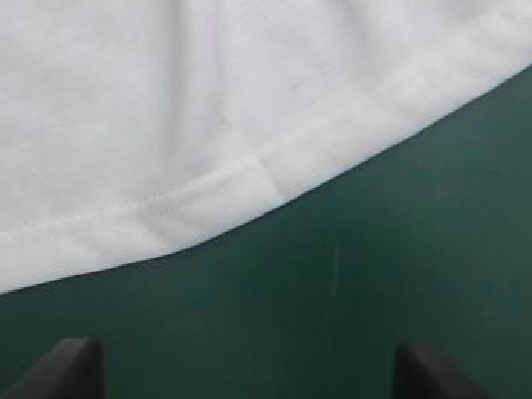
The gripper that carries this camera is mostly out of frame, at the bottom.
> how far ahead of the gripper tips is the hem seen at (x=211, y=193) along its axis
Answer in a sentence.
The fingertips would draw level with the hem seen at (x=211, y=193) after a forward move of 5.3 in.
> How far apart sideways are the gripper tips and the hem seen at (x=211, y=193), and in what direction? Answer in a sentence.
Seen from the wrist camera, the hem seen at (x=211, y=193) is offset from the fingertips by 0.4 in to the left.
